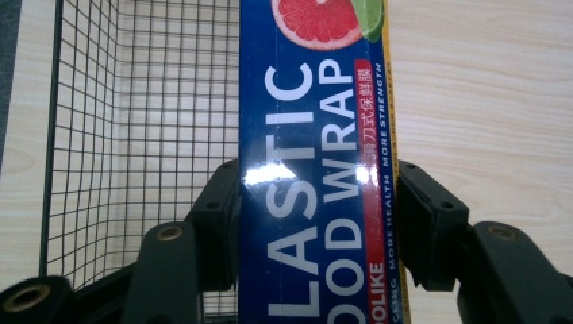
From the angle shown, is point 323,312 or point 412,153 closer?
point 323,312

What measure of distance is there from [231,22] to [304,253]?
0.238 m

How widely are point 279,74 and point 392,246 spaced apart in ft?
0.182

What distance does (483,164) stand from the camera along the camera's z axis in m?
0.282

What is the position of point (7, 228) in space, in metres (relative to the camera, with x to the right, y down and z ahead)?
(-0.221, 0.053, 0.231)

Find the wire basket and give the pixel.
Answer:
(137, 101)

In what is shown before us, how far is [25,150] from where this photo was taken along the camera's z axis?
234 millimetres

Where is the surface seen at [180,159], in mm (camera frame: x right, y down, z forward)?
(-90, -2, 247)

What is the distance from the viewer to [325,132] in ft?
0.263

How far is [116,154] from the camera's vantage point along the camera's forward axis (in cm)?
23.9

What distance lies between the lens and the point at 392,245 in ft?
0.248

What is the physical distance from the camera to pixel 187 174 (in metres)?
0.248

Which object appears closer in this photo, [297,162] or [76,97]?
[297,162]

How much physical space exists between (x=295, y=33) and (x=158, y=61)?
20.2 cm

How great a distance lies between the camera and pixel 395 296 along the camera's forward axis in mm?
73

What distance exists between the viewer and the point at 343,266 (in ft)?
0.245

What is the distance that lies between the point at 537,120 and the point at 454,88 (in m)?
0.094

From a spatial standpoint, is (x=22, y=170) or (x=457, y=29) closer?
(x=22, y=170)
